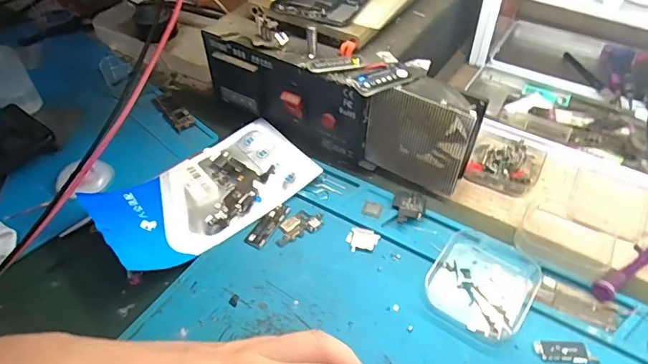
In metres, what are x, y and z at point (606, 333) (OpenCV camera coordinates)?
(0.176, 0.095, 0.284)

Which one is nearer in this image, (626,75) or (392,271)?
(392,271)

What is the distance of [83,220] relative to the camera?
34.6cm

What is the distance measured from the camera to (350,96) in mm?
339

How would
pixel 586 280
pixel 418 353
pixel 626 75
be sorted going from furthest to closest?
pixel 626 75
pixel 586 280
pixel 418 353

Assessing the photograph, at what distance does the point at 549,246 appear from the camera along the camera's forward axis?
33.0 centimetres

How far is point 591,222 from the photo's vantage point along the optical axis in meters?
0.353

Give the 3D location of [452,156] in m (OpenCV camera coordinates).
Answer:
(0.098, -0.019, 0.349)

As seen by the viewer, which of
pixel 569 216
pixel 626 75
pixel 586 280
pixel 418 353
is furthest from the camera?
pixel 626 75

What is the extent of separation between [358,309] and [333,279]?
2.8cm

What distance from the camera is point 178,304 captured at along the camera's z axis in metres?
0.306

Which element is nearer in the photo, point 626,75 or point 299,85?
point 299,85

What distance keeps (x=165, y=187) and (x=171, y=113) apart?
0.095 meters

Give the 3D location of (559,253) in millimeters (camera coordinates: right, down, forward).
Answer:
(168, 51, 326)

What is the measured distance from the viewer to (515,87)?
0.483m

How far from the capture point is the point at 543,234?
344 millimetres

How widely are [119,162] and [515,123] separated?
0.359m

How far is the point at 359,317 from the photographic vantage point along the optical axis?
0.297 m

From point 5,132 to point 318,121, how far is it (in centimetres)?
32.0

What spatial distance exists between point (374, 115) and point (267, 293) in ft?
0.511

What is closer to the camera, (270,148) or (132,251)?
(132,251)

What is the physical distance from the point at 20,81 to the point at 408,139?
1.155ft

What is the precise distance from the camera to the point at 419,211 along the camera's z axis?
1.143 ft
